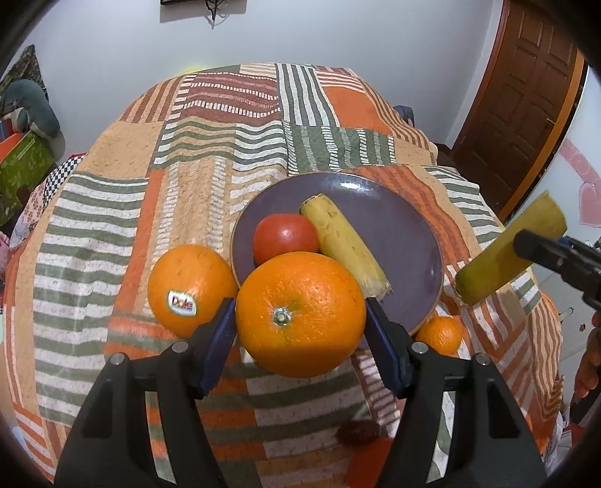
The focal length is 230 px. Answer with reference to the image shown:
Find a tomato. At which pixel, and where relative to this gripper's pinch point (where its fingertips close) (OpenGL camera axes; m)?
(286, 235), offset (-0.011, 0.040, -0.032)

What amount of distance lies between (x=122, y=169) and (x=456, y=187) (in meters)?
0.497

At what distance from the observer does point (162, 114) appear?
288mm

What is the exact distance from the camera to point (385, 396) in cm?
12.8

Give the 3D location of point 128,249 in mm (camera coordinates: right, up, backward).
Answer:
(-181, -7, -192)

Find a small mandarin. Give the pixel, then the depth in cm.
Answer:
(440, 334), 13.1 cm

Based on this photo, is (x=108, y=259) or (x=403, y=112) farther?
(x=403, y=112)

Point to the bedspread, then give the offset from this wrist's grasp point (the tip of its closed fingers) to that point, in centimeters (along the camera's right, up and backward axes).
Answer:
[113,210], offset (-21.8, 7.1, -7.0)

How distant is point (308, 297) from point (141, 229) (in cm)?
21.3

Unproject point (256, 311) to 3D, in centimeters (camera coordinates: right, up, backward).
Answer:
(-1.9, -2.9, -9.4)

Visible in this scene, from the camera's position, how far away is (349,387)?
133 mm

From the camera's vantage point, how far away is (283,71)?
1.449 feet

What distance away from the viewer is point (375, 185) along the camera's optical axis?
0.827 ft

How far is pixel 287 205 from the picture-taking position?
0.228 m

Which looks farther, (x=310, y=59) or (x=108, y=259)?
(x=310, y=59)

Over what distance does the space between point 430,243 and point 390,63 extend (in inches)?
58.42

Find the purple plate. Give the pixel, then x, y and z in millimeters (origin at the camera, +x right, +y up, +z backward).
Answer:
[409,240], at (109, 1, -216)

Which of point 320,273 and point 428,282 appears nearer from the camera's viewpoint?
point 320,273

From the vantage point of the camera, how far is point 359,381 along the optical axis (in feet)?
0.446

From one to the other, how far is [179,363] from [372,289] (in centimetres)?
12.6

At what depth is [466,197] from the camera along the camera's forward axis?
0.998ft
